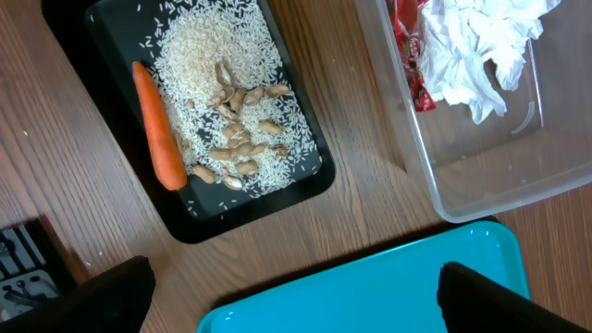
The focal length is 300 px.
Q: Is the rice at [216, 31] within a radius of 18 cm around the gripper fingertips? Answer in JSON.
A: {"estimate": false}
Q: How far left or right of the fingertips is the red wrapper at [405, 38]? Give it in centimeters. Answer in JSON. Use signs: + is right.
A: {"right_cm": 9.8}
Q: Determine the vertical component, in the gripper camera image, of the red wrapper at [405, 38]'s offset from the gripper's pointing line. Give it in centimeters. Answer in JSON. Use signs: + is down.
A: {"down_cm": -5.8}
Q: Would the gripper still be short of the black tray at [105, 75] after advancing 10 cm in the direction it points? Answer in JSON.
A: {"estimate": true}
Q: State the lateral offset of the carrot at [167, 160] with respect to the gripper tips. Give it in centimeters. Answer in JSON. Positive means right.
A: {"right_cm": -13.3}
